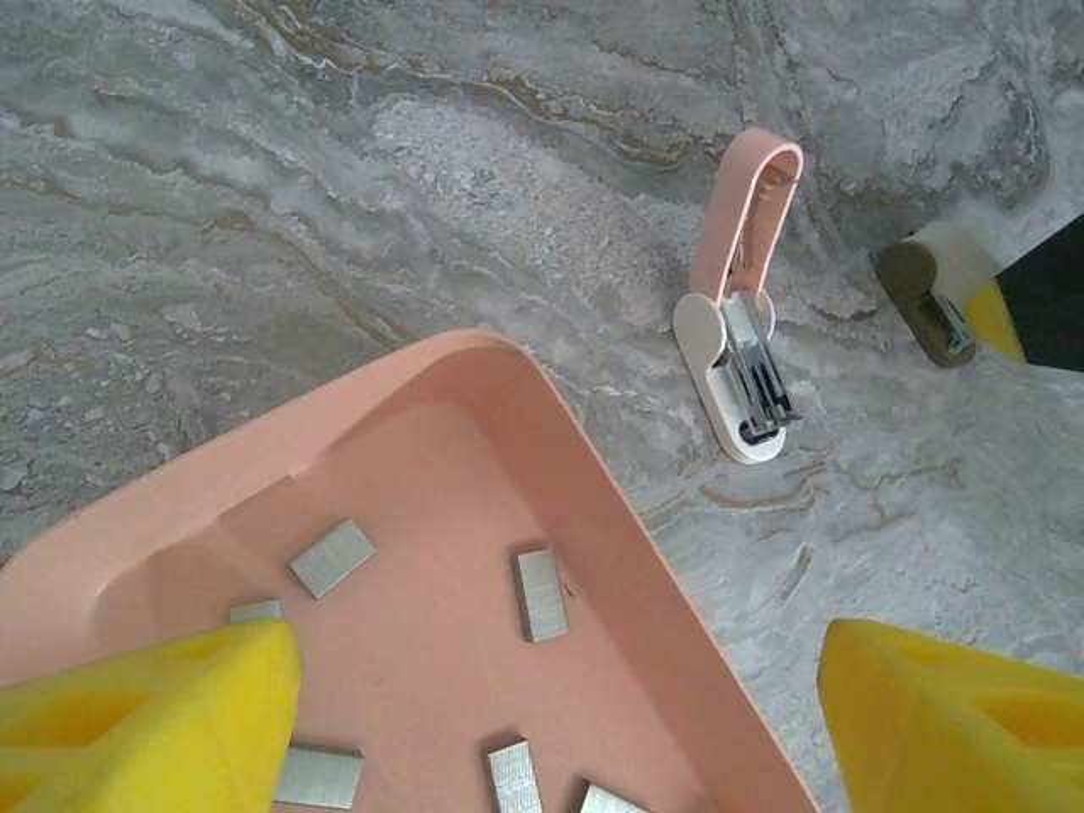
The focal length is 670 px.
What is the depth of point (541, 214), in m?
0.244
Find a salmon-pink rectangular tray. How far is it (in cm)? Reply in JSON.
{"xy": [446, 447], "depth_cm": 20.4}
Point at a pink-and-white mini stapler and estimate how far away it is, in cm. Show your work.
Pixel: (724, 322)
Endpoints: (734, 456), (739, 134)
Span in the image = sqrt((739 - 734)**2 + (456 - 134)**2) = 322 px
Actual span ~ 10.9 cm
Depth = focal length * actual span / span in the image = 670 * 10.9 / 322 = 22.7 cm
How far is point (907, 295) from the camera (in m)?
0.300
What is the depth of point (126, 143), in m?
0.193
